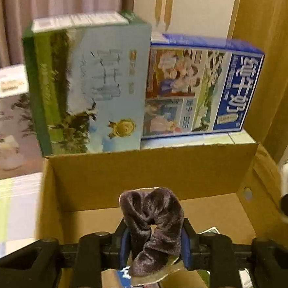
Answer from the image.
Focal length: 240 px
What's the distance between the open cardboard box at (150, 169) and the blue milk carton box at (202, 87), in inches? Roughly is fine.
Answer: 10 inches.
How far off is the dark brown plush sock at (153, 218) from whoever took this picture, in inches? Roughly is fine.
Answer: 5 inches.
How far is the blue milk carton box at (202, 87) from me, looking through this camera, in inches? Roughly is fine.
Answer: 20 inches.
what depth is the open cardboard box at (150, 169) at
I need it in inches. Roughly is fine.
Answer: 14 inches.
